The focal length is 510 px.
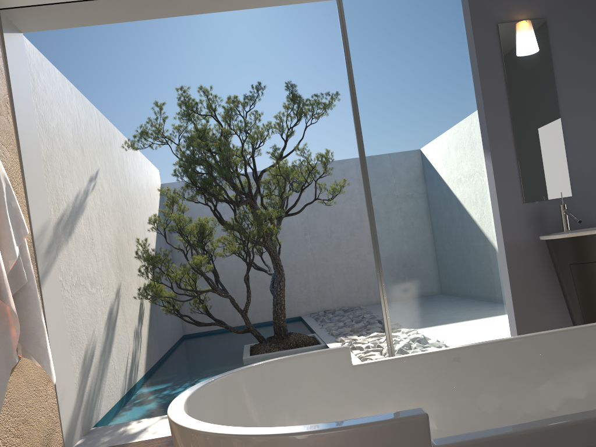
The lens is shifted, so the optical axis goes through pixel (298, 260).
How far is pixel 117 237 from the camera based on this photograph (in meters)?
5.66

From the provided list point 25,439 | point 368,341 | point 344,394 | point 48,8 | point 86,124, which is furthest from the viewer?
point 368,341

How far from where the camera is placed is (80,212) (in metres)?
4.51

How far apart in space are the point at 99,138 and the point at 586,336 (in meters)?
5.07

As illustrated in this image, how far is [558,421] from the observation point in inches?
43.3

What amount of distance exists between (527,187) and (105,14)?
324cm

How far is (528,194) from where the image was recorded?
3.61 meters

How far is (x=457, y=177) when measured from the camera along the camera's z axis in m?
3.70

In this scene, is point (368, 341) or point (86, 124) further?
point (368, 341)

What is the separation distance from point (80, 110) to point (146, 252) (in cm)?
156

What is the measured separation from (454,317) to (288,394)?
215 cm

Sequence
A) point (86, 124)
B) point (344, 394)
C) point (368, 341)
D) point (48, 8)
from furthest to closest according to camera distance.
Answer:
1. point (368, 341)
2. point (86, 124)
3. point (48, 8)
4. point (344, 394)

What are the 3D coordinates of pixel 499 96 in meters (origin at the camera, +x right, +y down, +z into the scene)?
(1.41, -1.15, 3.61)

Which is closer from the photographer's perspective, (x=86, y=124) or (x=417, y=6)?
(x=417, y=6)

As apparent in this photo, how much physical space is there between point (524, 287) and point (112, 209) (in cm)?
418

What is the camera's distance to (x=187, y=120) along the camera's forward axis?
19.1 feet

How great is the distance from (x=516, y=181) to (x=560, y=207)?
336 millimetres

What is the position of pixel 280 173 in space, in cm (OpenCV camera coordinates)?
(-19, -92, 541)

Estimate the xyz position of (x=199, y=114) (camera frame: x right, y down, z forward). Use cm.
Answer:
(-110, -164, 579)

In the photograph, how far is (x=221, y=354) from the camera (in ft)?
22.5

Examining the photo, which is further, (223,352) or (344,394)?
(223,352)

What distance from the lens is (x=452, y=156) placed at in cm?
370

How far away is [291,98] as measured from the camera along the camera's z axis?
19.9 ft
